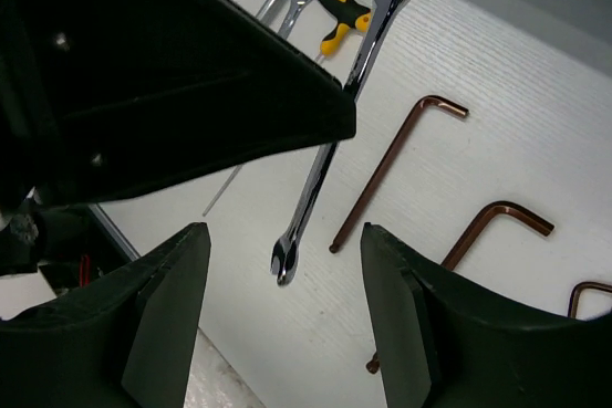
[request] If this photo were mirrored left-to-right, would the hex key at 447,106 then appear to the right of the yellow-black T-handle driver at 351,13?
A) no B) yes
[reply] A
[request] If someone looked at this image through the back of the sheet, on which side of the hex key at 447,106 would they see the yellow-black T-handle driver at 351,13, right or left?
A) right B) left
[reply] A
